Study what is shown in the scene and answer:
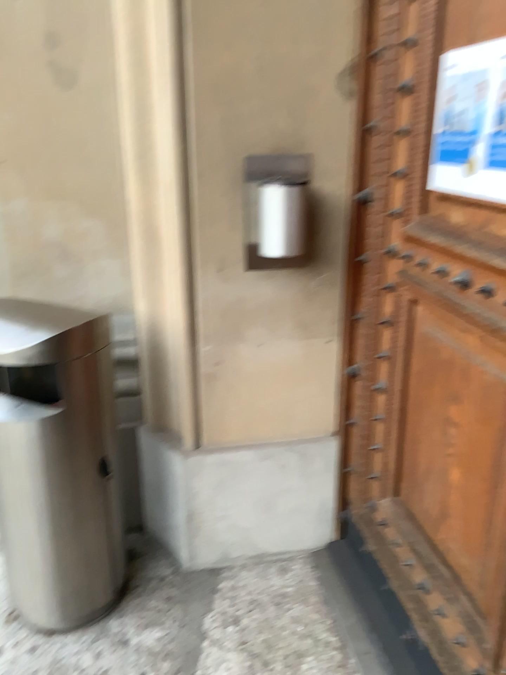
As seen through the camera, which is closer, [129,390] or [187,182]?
[187,182]

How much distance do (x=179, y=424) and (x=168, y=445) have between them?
0.12m

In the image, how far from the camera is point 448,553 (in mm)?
1364

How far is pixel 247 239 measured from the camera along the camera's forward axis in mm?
1723

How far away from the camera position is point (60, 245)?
2.01 meters

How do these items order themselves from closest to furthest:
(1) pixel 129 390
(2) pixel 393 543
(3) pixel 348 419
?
(2) pixel 393 543 → (3) pixel 348 419 → (1) pixel 129 390

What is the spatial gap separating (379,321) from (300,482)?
76cm

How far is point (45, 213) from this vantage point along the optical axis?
1.97 m

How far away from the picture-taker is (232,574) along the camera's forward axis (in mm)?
2061

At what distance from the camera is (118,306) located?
212 cm

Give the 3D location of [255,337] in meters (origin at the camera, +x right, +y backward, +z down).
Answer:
(0.01, -1.88, 0.02)

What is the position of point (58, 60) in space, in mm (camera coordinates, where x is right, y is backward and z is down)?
(-634, -1829, -880)

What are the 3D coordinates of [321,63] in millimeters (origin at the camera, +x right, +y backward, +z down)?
(204, -1640, -782)

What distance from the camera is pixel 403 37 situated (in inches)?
55.2

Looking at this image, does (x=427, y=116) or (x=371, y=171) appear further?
(x=371, y=171)

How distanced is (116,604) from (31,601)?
0.90 ft

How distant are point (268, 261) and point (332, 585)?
3.81 feet

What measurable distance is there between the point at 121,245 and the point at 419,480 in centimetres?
130

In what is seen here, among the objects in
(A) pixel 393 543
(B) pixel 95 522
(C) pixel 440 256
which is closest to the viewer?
(C) pixel 440 256

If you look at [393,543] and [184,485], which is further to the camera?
[184,485]

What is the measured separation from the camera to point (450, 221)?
1.26m

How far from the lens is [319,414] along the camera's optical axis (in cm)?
201

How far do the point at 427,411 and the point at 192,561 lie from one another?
3.70ft
